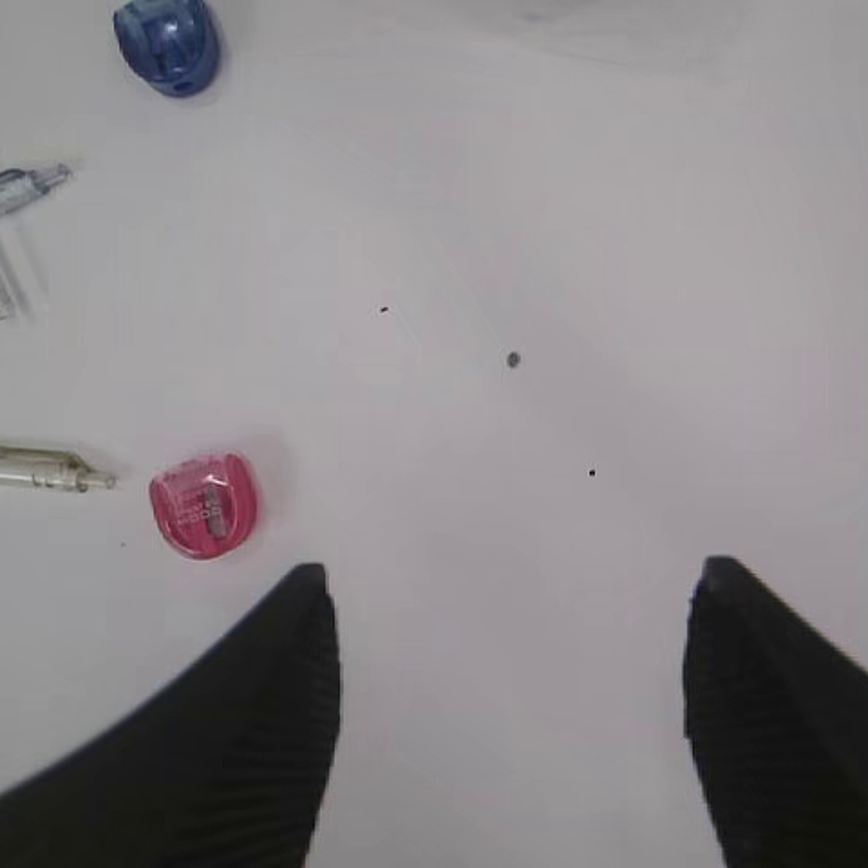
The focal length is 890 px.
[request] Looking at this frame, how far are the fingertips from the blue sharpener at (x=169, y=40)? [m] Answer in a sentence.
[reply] Right now, the blue sharpener at (x=169, y=40) is 0.328 metres from the gripper tips.
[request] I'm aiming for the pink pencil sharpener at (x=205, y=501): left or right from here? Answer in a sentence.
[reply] To reach the pink pencil sharpener at (x=205, y=501), the hand has to go left.
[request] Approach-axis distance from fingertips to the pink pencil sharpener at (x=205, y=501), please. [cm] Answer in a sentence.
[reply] The forward distance from the fingertips along the gripper's pointing direction to the pink pencil sharpener at (x=205, y=501) is 21.4 centimetres.
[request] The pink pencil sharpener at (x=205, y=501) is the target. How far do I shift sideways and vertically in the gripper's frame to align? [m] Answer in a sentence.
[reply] The sideways and vertical offset from the gripper's axis to the pink pencil sharpener at (x=205, y=501) is 0.118 metres left and 0.113 metres down.
